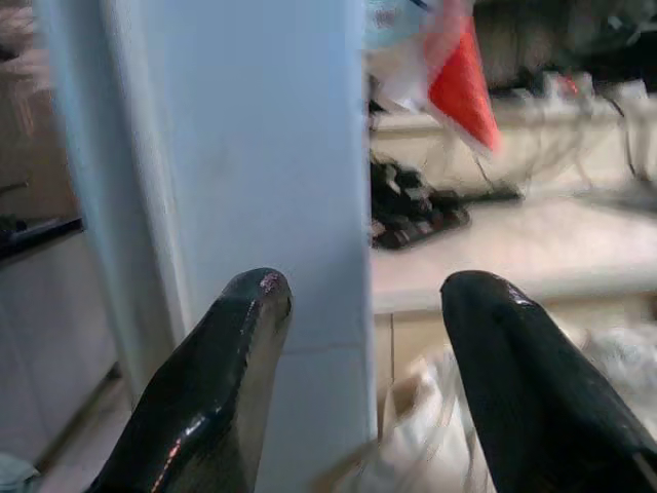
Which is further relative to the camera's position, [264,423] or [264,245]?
[264,245]

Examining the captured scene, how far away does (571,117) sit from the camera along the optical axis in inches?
37.61

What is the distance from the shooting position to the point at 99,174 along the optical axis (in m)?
0.260

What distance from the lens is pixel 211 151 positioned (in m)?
0.277

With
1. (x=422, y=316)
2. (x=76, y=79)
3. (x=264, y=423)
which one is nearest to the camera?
(x=264, y=423)

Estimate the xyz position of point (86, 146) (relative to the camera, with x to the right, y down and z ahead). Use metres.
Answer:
(-0.152, -0.063, 0.254)

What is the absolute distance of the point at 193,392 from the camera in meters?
0.060

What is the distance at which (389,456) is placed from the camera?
0.938ft

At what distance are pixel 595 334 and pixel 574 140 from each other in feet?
2.460

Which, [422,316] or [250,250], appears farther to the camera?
[422,316]

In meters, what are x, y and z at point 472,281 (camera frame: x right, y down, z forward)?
(0.030, 0.007, 0.091)

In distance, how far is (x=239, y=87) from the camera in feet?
0.882

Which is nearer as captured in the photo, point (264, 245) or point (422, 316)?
point (264, 245)

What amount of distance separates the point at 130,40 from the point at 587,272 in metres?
0.635

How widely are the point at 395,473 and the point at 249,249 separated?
18.1 cm

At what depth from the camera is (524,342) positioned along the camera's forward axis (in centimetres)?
6.7

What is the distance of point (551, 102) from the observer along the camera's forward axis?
0.943 m

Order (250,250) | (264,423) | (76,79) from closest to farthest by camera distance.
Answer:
(264,423) → (76,79) → (250,250)

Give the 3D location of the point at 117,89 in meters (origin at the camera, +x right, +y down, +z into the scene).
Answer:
(-0.129, -0.095, 0.247)

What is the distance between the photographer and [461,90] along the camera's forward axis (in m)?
0.426

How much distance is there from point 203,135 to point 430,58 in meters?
0.249

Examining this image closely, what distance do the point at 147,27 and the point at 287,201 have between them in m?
0.135

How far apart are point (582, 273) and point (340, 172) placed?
0.490 m
